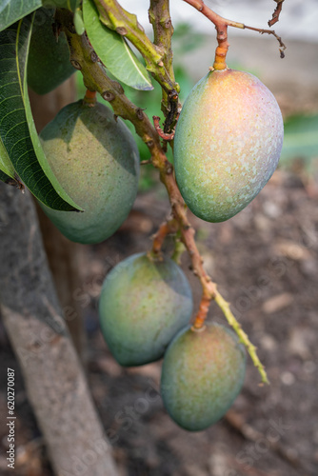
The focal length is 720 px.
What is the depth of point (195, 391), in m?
0.653
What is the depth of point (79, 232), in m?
0.588
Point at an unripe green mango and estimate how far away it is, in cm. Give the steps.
Location: (226, 144)
Endpoints: (210, 220), (241, 71)
Span in the image = sqrt((241 - 210)^2 + (220 - 71)^2) = 152 px
True span: about 10.2 cm
Distance = focal length * true span / span in the image = 720 * 10.2 / 152 = 48.3 cm
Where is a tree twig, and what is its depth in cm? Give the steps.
Location: (159, 163)
Endpoints: (68, 11), (265, 380)
Span in the image = sqrt((265 - 68)^2 + (380 - 11)^2) = 418 px
True span: about 30.3 cm
Distance = focal length * true span / span in the image = 720 * 30.3 / 418 = 52.2 cm
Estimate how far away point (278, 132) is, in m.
0.488
